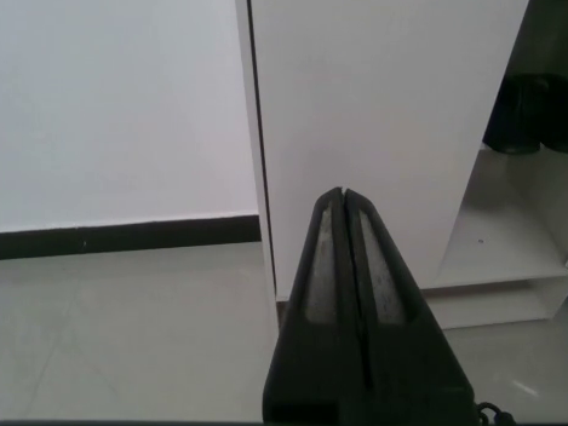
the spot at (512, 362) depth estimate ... 57.8 cm
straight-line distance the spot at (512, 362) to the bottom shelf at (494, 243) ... 18.3 cm
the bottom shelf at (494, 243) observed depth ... 59.2 cm
